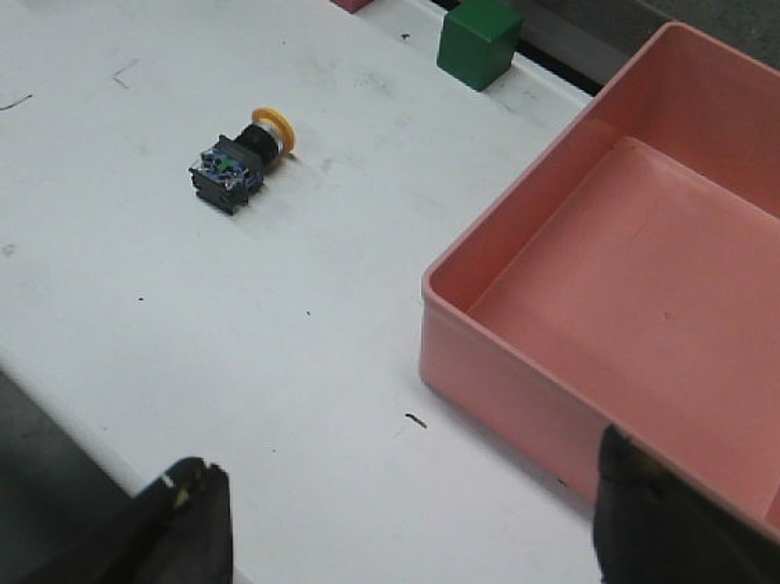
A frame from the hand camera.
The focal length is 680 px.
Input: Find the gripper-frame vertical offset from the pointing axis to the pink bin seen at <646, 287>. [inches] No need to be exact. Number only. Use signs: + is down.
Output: 3
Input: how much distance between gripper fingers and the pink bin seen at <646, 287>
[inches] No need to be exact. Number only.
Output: 16
